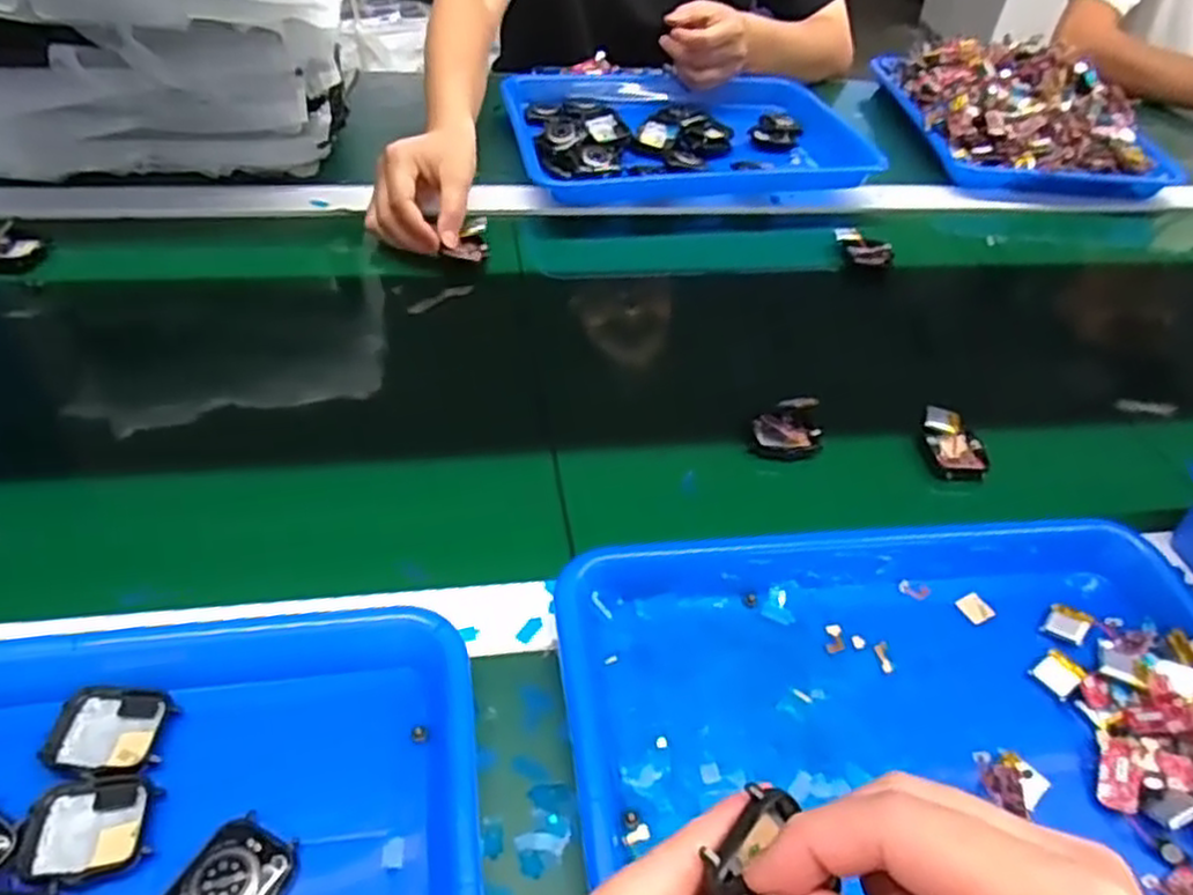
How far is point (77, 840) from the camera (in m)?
0.309
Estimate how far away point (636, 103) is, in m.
0.794
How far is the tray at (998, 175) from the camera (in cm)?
88.2
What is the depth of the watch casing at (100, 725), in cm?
34.6
